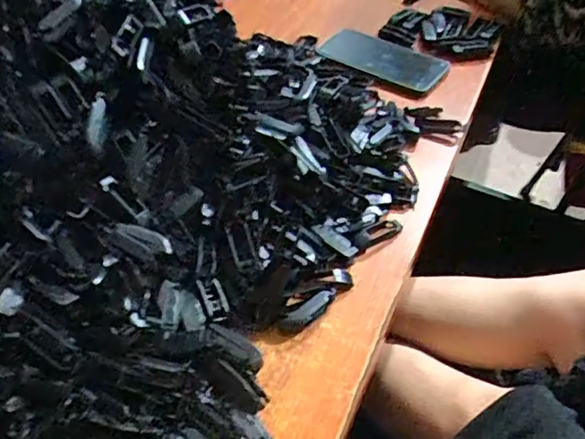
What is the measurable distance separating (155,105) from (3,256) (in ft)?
0.56

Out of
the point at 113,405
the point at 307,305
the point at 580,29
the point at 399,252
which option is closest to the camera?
the point at 113,405

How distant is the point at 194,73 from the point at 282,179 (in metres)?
0.12

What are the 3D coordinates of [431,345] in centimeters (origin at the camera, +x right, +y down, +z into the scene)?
(14.2, 12.9, 55.7)

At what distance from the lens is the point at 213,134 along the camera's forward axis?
1.562 ft

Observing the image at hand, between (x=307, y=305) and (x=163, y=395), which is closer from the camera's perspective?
(x=163, y=395)

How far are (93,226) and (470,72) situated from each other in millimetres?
526

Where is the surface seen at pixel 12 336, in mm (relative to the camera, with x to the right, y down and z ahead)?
(-192, 80, 373)

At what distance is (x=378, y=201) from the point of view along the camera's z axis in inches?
20.74

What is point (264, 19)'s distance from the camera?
0.91 metres

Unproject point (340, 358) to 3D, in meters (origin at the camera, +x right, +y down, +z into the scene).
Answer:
(0.038, 0.109, 0.429)

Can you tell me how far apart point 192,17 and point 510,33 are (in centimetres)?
47.5

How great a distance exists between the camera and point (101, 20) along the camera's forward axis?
18.36 inches

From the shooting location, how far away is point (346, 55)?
0.71 meters

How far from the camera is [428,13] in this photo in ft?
2.62

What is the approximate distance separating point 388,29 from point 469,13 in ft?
0.43

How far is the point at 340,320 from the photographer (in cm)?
45.1

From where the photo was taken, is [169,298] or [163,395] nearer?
[163,395]

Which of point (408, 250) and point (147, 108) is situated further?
point (408, 250)

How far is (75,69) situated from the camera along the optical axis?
43.9 cm

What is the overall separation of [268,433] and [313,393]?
4.5 cm

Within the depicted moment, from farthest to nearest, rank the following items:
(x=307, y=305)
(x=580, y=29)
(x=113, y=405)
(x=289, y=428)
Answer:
(x=580, y=29)
(x=307, y=305)
(x=289, y=428)
(x=113, y=405)

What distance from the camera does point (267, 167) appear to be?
0.49m
